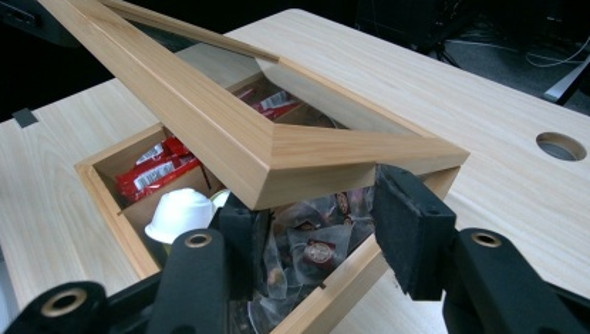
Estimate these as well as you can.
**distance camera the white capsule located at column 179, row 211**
Looks like 8.7 inches.

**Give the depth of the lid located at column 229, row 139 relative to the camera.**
That's 2.8 inches.

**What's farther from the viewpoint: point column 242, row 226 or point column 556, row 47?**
The farther one is point column 556, row 47.

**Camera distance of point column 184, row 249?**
Somewhere near 2.4 inches.

